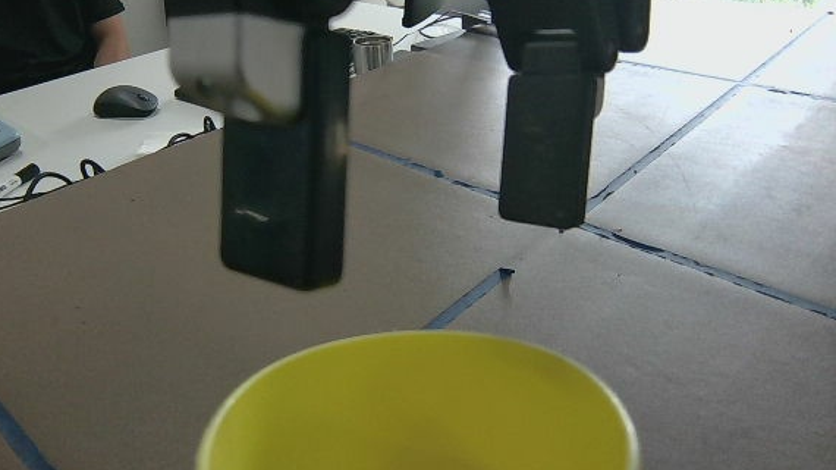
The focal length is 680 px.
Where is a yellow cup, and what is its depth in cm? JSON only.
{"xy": [414, 436], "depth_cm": 15.4}
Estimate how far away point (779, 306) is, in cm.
44.2
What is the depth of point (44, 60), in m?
1.511
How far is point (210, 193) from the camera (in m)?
0.636
